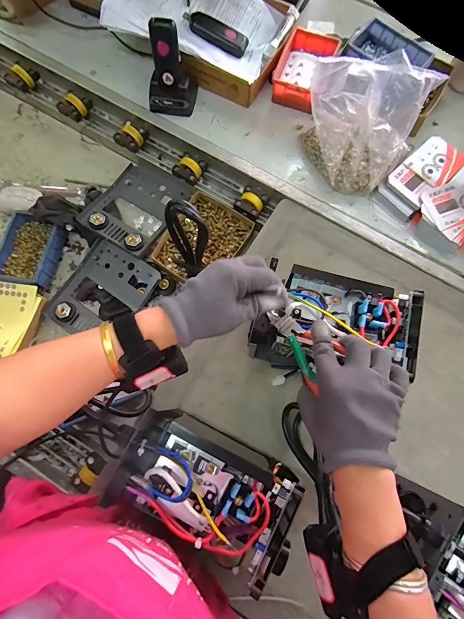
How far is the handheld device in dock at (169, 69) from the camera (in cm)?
61.2
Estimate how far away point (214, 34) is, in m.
0.65
